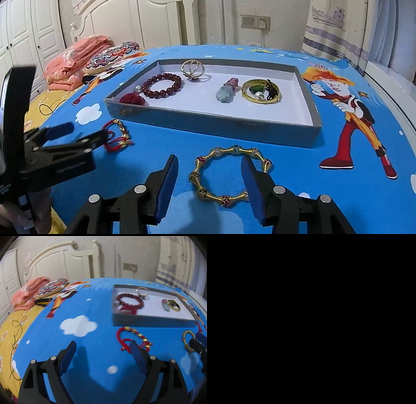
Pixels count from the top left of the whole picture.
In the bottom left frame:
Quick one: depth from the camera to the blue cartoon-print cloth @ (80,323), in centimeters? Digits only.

17.2

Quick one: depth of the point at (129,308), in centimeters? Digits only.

16.0

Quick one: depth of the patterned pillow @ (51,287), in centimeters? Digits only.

56.7

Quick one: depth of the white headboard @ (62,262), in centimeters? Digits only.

72.0

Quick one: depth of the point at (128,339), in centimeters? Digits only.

13.5

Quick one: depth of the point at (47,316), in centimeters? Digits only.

20.2

